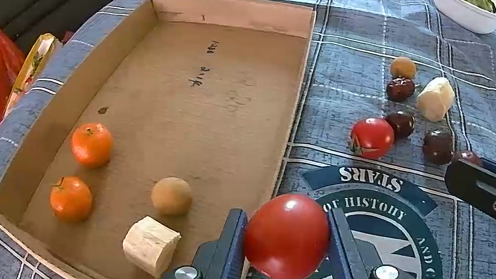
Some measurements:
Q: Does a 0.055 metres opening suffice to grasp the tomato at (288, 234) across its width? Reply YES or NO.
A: YES
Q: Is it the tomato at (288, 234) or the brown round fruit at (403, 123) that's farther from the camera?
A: The brown round fruit
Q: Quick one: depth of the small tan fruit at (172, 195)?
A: 17.9 centimetres
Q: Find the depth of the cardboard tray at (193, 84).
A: 26.5 centimetres
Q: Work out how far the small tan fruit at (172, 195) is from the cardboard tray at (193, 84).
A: 12.3 centimetres
